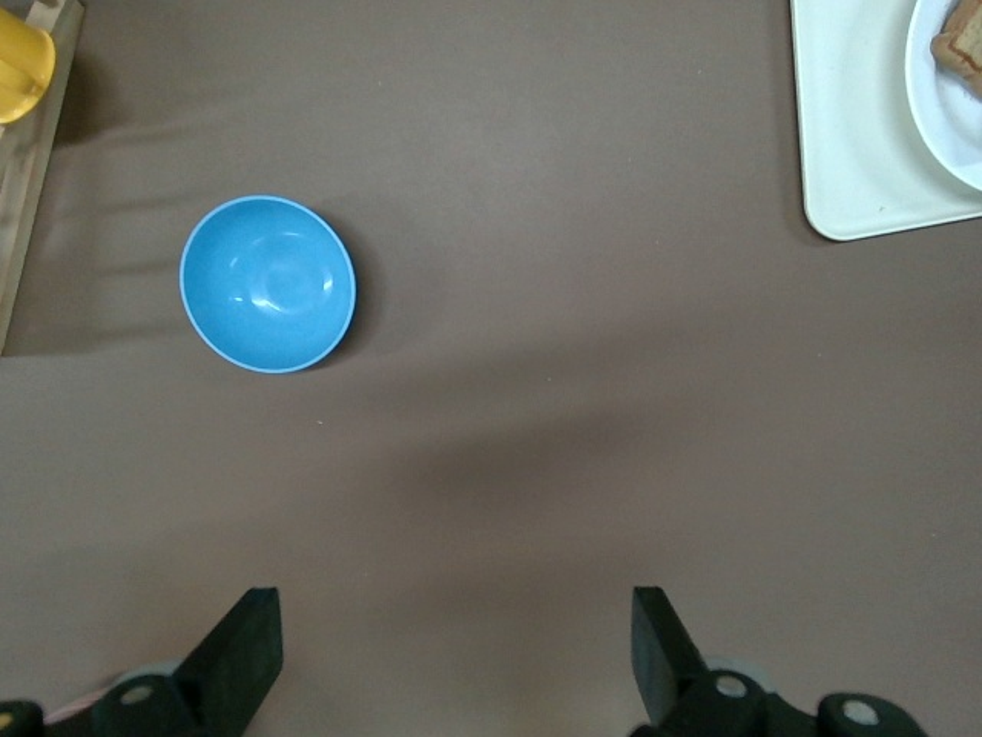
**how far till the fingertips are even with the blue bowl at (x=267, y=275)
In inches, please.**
13.2 in

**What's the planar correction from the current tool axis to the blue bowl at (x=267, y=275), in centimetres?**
17.8 cm to the left, then 11.5 cm up

